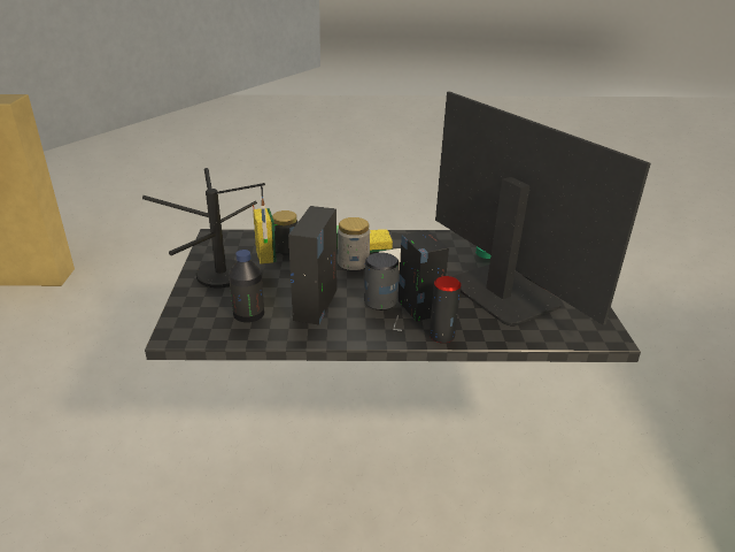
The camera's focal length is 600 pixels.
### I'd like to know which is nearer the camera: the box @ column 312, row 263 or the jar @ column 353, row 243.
box

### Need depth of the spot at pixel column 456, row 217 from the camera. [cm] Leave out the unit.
148

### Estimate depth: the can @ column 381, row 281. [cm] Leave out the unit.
130

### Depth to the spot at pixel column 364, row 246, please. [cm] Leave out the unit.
145

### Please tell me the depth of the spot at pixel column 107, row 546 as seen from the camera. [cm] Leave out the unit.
160

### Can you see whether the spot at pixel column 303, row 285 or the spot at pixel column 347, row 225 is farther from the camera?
spot at pixel column 347, row 225

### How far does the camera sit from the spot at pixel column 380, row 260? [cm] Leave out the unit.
131

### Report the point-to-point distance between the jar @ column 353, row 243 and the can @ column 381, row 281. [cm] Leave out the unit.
18

